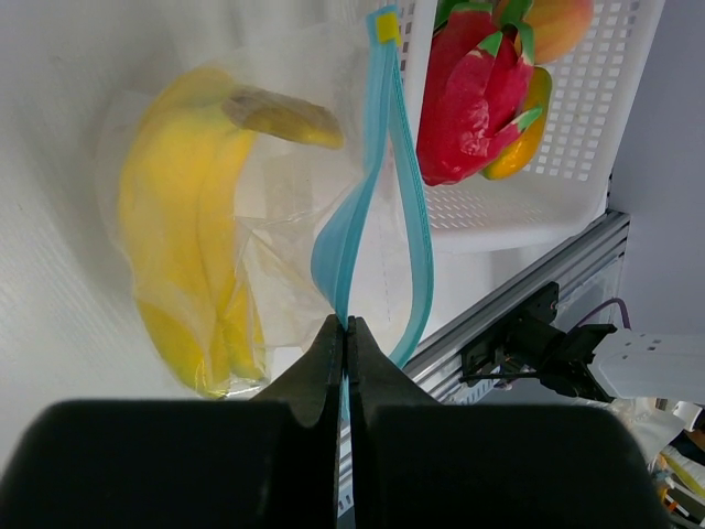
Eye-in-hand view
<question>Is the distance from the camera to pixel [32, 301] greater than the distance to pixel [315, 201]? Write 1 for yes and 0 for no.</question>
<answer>0</answer>
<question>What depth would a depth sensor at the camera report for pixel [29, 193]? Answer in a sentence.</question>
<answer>Pixel [29, 193] lies at roughly 9.4 in from the camera.</answer>
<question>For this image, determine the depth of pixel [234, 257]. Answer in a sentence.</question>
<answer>In this image, the depth of pixel [234, 257] is roughly 9.9 in.</answer>
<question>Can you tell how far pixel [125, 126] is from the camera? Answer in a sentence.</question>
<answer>The depth of pixel [125, 126] is 10.0 in.</answer>
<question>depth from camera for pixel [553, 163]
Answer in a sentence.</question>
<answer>Pixel [553, 163] lies at roughly 16.8 in from the camera.</answer>
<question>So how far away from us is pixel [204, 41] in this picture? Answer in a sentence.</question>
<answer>The estimated depth of pixel [204, 41] from the camera is 10.3 in.</answer>
